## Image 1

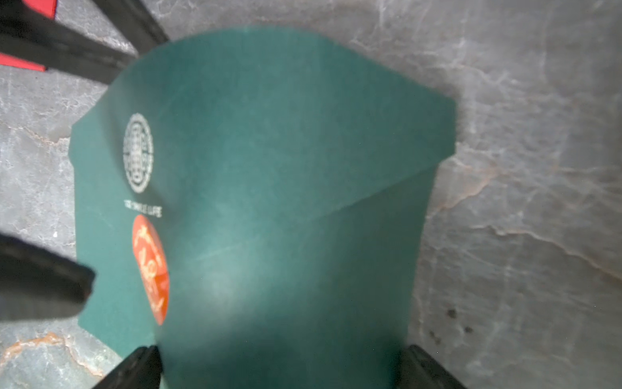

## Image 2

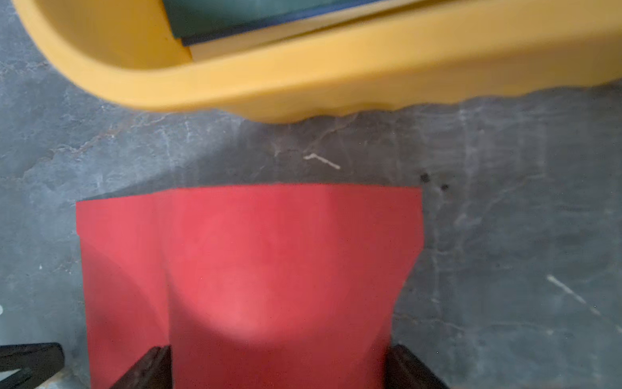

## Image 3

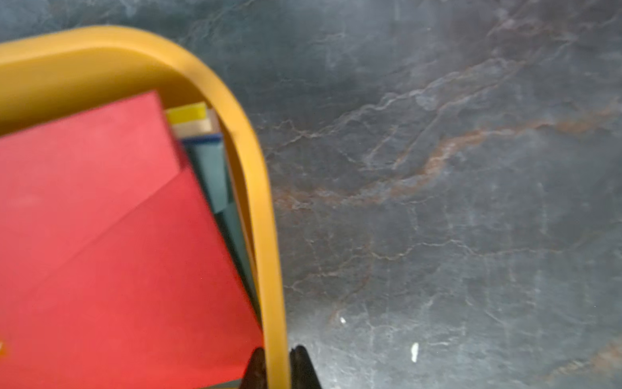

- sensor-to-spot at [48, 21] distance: 13.7 cm
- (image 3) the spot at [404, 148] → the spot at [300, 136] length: 5.1 cm
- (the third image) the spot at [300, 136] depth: 13.8 cm
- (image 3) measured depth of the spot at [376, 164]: 13.8 cm
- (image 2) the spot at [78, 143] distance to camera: 13.4 cm
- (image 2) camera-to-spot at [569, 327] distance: 8.8 cm
